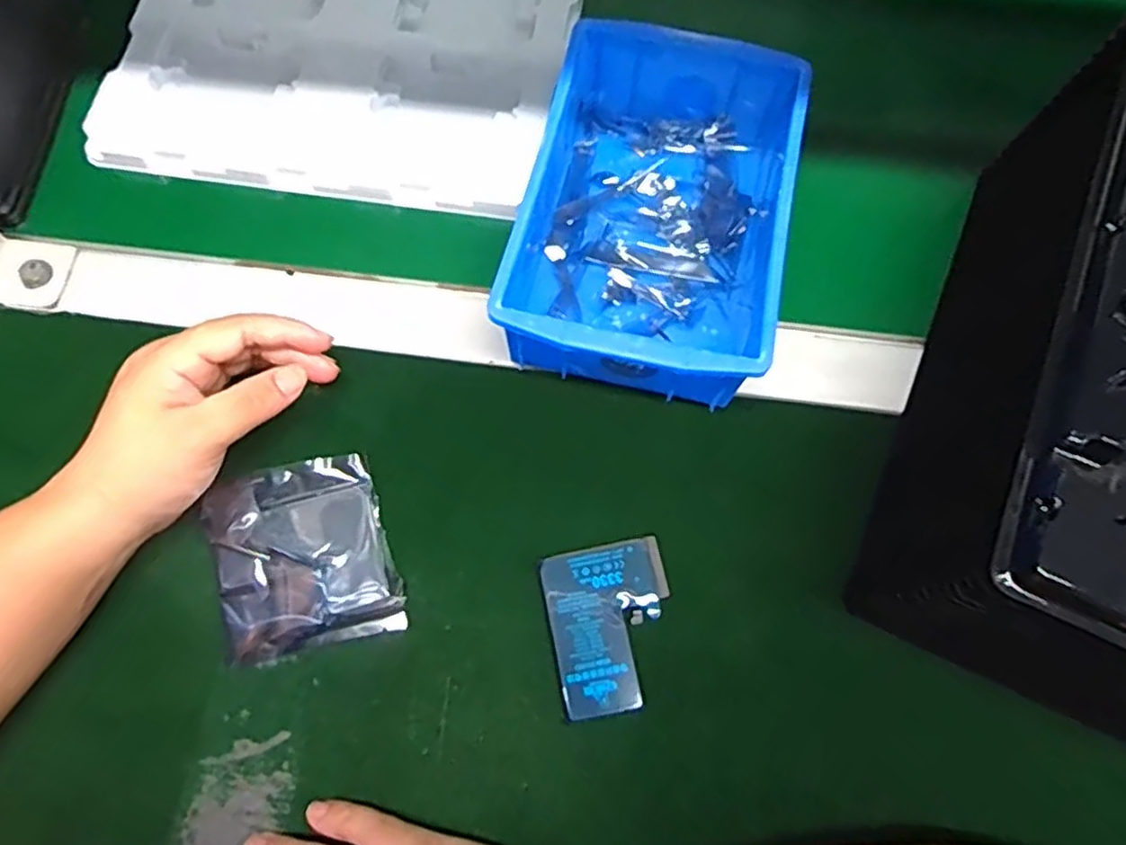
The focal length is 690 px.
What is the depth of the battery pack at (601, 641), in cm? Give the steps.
Opposite edges: (597, 546), (629, 711)
Physical size ≈ 8.1 cm
Apparent size = √((629 − 597)² + (711 − 546)²) = 168 px
Distance = focal length × physical size ÷ apparent size = 690 × 8.1 ÷ 168 = 33.3 cm
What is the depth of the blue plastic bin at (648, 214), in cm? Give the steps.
Opposite edges: (699, 33), (621, 387)
Physical size ≈ 19.5 cm
Apparent size = √((699 − 621)² + (387 − 33)²) = 362 px
Distance = focal length × physical size ÷ apparent size = 690 × 19.5 ÷ 362 = 37.2 cm
